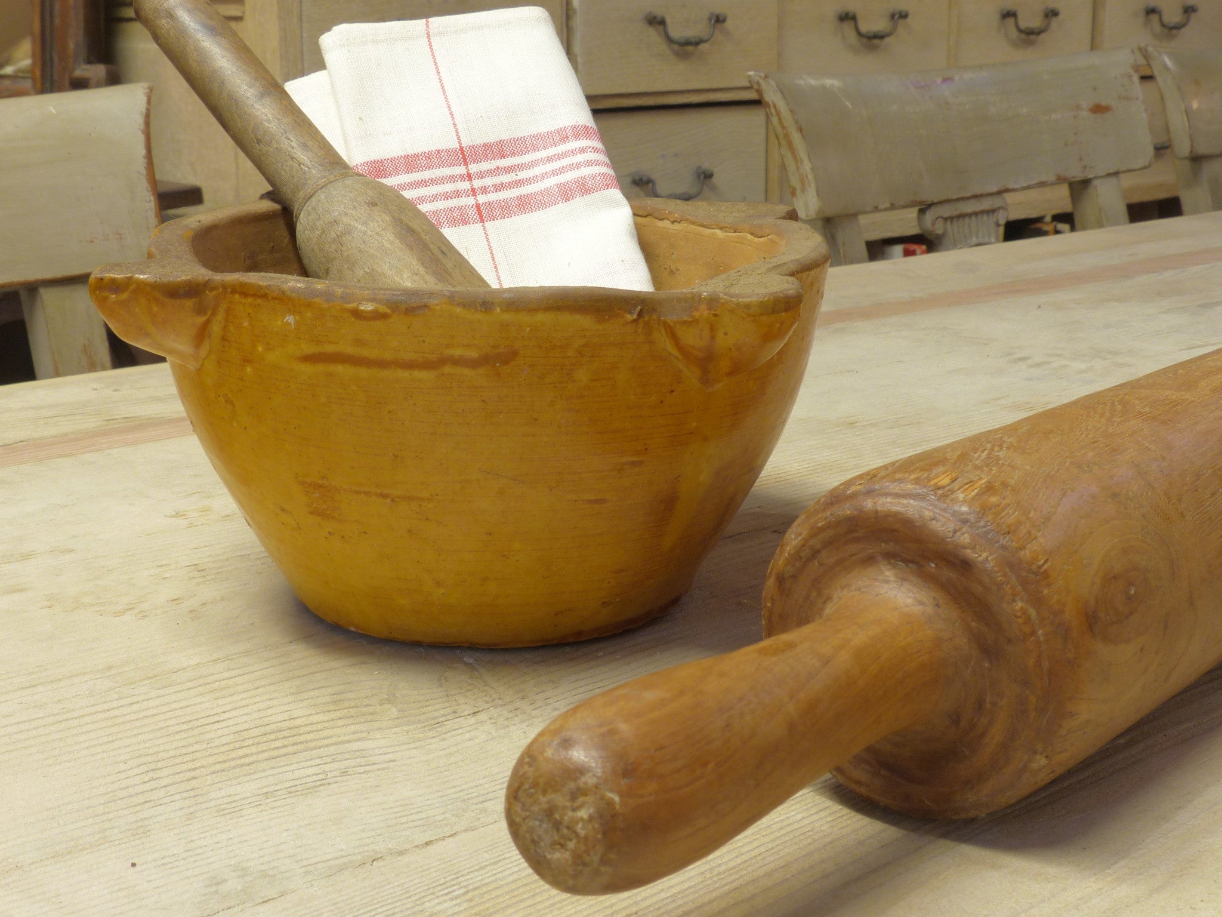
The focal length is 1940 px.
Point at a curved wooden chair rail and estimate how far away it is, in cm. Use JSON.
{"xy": [957, 144], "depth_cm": 192.2}
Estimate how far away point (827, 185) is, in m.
1.807
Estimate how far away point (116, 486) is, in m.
1.088
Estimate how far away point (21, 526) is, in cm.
102.7
